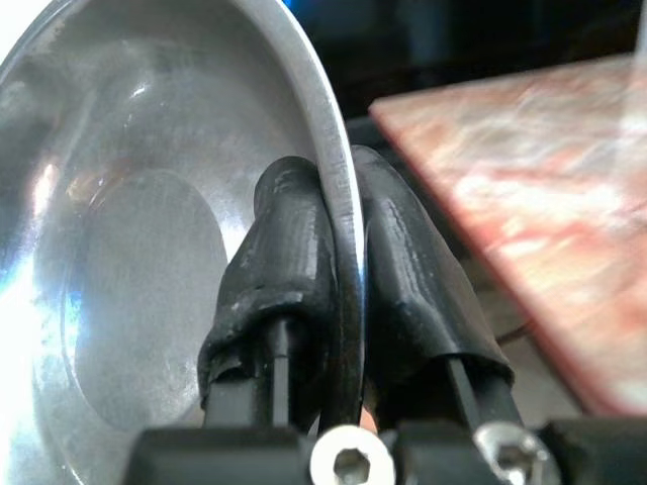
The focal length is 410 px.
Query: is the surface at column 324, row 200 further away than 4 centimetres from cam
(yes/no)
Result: yes
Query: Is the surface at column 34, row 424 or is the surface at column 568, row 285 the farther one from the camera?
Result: the surface at column 568, row 285
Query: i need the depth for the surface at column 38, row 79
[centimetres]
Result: 14.8 centimetres
